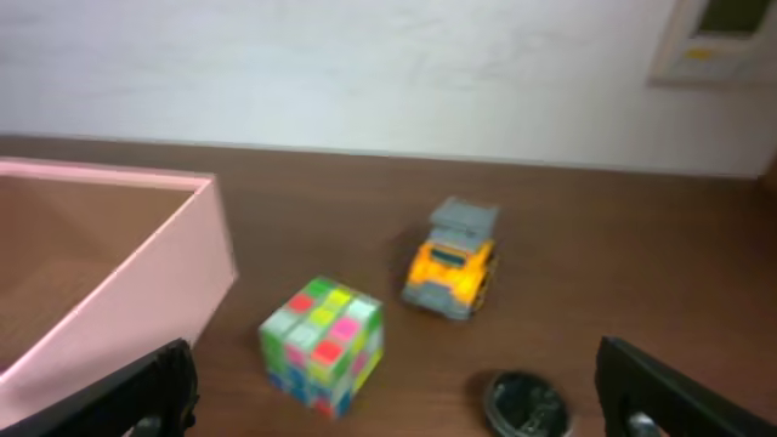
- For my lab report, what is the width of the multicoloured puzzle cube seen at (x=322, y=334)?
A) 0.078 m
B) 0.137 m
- A)
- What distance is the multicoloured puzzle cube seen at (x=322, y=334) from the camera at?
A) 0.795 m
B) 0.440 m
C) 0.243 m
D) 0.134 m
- C)
